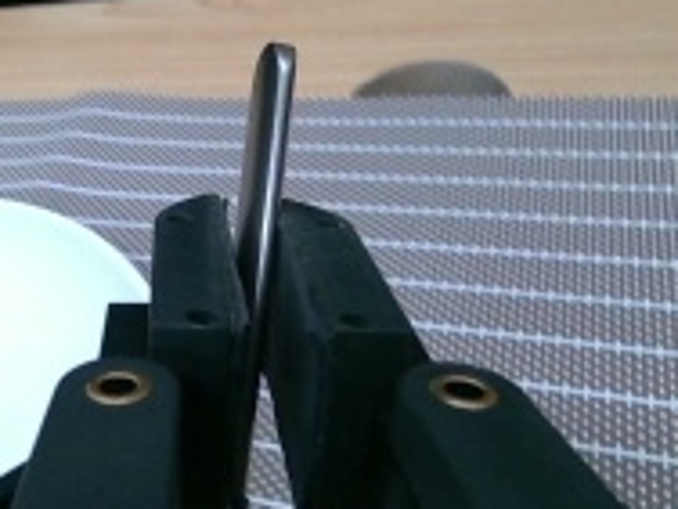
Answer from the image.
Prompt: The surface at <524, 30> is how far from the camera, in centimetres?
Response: 27.3 cm.

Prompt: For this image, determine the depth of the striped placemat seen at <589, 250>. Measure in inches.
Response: 8.0 in.

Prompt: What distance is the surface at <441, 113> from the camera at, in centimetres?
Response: 24.9 cm.

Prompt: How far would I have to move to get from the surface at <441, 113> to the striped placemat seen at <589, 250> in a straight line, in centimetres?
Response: 6.8 cm.

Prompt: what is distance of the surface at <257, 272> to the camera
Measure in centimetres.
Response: 9.6 cm.

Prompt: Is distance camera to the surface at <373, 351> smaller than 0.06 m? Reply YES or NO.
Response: NO.

